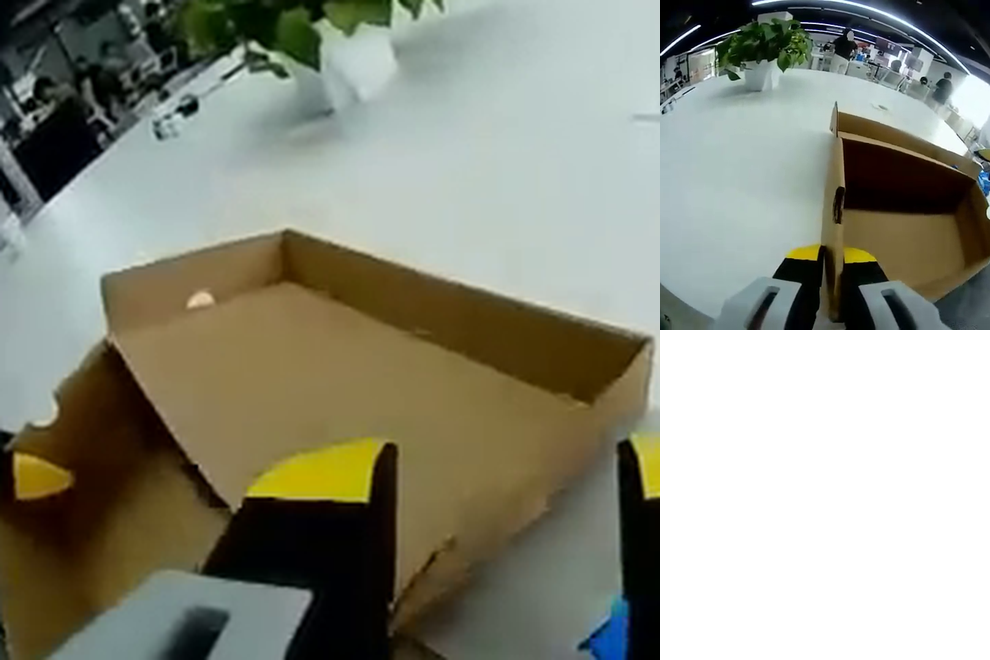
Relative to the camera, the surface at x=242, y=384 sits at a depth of 30.8 centimeters.
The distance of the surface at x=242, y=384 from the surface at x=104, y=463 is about 15.0 centimeters.
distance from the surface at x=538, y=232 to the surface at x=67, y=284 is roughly 75.5 centimeters
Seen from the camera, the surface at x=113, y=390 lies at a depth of 37.8 centimeters.
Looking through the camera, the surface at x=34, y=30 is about 486.4 centimeters away.
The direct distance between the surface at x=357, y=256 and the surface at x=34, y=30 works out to 623.5 centimeters.
